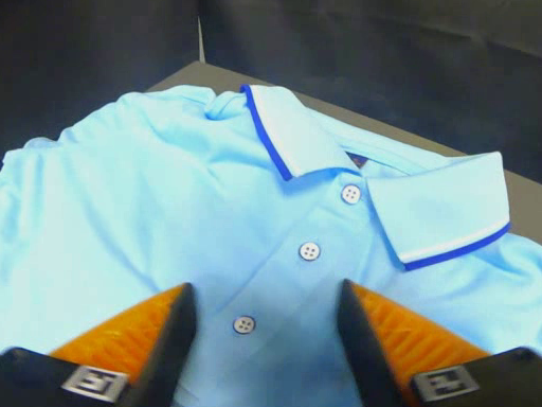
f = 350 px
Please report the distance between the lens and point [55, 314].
136 mm.
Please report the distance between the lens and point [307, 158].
169 mm.
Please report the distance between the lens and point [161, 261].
159 mm.
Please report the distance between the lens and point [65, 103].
553 mm.
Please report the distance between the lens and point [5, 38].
388 mm.
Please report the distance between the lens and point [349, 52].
650 mm.
